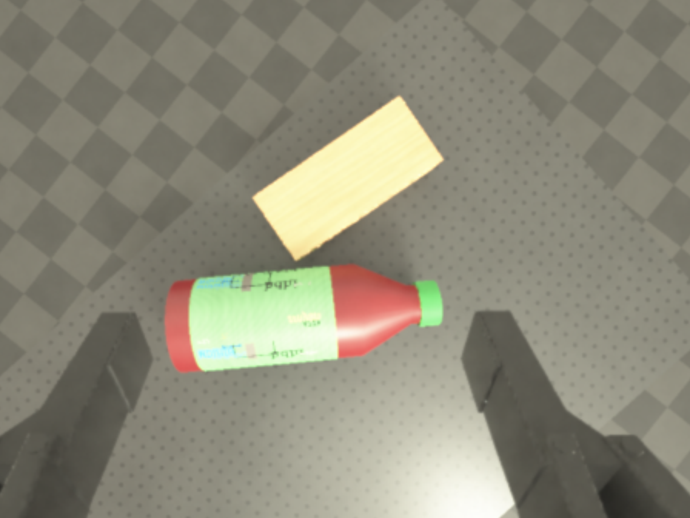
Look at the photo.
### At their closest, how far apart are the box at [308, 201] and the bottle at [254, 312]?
0.6 cm

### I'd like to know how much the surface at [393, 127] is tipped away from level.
0 deg

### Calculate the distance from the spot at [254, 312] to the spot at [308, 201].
8.4 cm

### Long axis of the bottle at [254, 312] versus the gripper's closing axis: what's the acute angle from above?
5 deg

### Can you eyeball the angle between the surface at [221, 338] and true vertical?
78 deg

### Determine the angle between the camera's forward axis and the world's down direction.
4 deg

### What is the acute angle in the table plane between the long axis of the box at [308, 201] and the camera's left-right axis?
34 deg

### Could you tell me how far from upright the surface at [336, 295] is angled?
64 deg

